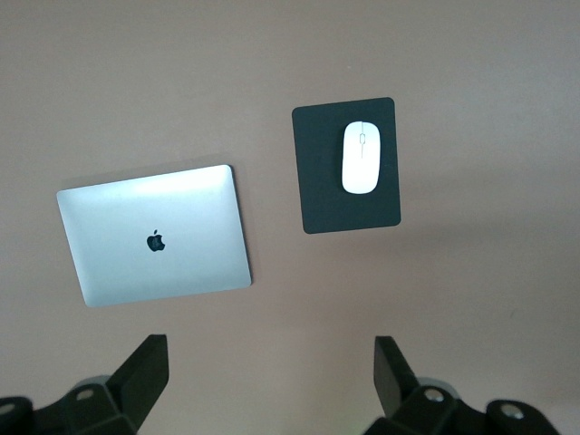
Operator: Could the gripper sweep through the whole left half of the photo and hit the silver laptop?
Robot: yes
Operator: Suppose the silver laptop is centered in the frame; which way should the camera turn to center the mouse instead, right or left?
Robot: right
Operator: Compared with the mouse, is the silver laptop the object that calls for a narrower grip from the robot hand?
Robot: no
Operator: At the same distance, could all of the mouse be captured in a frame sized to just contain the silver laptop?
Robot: yes
